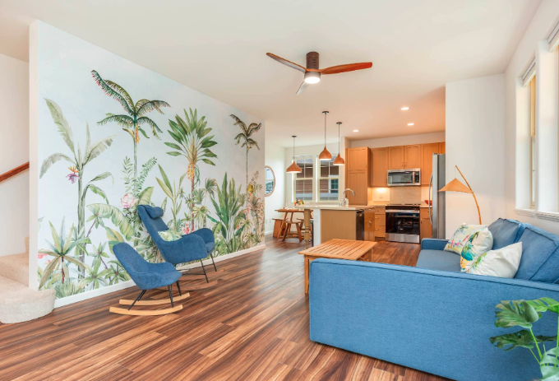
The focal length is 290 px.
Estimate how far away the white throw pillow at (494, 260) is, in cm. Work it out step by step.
Edge pixels: (471, 263), (520, 262)
Real size ≈ 29.4 cm
Apparent size = √((520 - 471)² + (263 - 262)²) = 49 px
Distance = focal length · real size / apparent size = 290 · 29.4 / 49 = 174.0 cm
